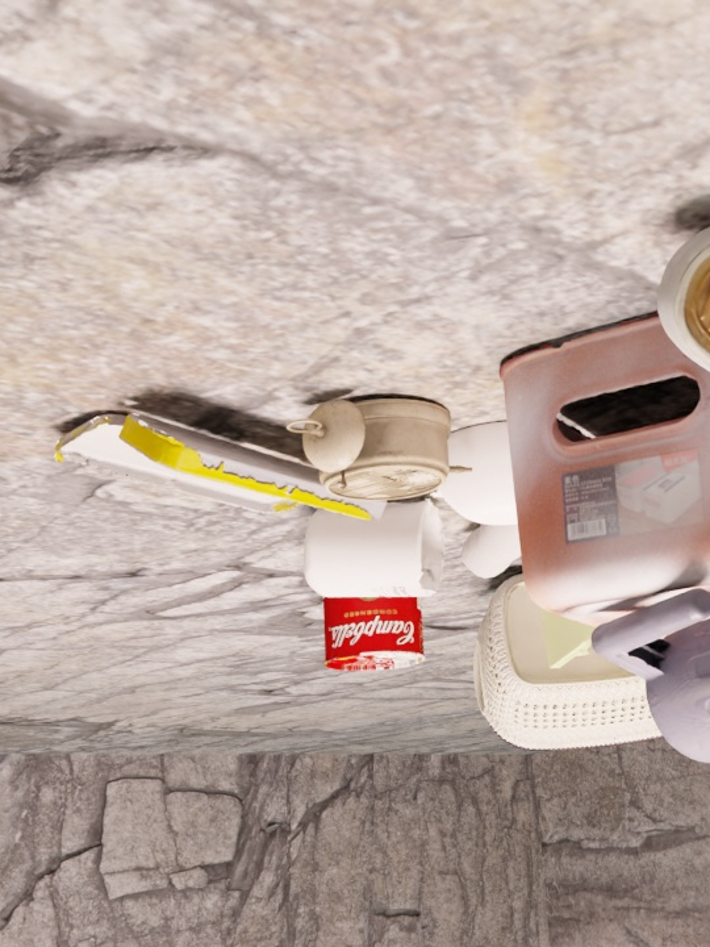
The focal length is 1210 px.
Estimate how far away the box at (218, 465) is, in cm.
82.2
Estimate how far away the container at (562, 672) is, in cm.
126.3
